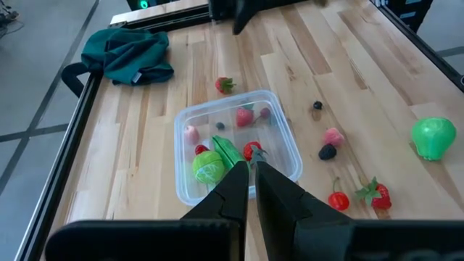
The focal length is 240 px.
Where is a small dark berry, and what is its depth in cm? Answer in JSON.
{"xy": [328, 152], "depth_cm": 36.7}
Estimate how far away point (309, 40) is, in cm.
57.6
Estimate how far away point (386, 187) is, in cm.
33.6
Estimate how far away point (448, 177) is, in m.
0.330
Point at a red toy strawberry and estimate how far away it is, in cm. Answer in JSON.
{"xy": [373, 193], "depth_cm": 31.6}
